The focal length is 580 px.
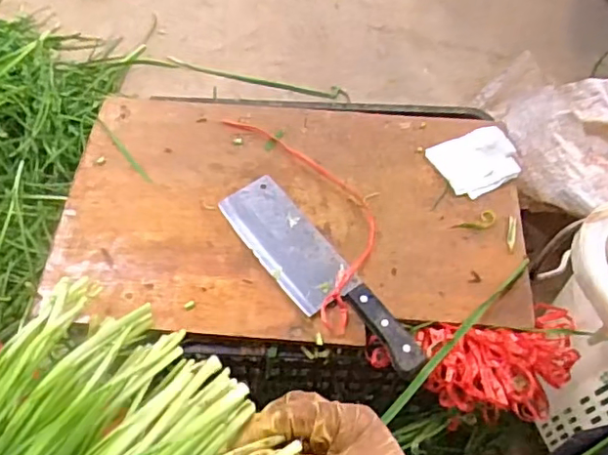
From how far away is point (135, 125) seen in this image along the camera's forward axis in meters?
0.711

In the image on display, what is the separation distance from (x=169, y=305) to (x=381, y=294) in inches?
8.53

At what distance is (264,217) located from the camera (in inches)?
25.21

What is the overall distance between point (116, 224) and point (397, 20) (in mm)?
926

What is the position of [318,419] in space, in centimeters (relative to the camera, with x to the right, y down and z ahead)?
(0.8, 11.3, 34.1)

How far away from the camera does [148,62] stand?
3.806 ft

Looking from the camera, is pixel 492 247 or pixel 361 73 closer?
pixel 492 247

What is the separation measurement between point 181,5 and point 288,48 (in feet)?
0.854

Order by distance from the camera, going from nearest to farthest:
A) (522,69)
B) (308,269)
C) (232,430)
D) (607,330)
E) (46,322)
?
(232,430) < (46,322) < (607,330) < (308,269) < (522,69)

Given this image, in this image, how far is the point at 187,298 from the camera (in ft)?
1.946

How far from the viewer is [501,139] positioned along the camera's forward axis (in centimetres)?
69.6

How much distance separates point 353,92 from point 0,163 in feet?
2.161

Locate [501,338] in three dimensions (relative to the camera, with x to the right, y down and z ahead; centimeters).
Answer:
(18.8, 10.5, 55.2)

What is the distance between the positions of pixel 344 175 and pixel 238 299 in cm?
20.0

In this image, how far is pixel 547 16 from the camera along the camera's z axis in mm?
1331

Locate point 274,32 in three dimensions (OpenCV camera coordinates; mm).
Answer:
(-64, -419, 1249)

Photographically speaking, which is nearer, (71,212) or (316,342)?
(316,342)

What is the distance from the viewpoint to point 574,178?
68.4cm

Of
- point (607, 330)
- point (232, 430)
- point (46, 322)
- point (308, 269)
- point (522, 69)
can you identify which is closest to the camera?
point (232, 430)

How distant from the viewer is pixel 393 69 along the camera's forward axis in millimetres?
1239

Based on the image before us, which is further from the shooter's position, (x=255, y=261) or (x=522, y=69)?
(x=522, y=69)

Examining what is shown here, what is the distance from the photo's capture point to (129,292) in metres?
0.593

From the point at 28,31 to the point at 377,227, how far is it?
0.910m
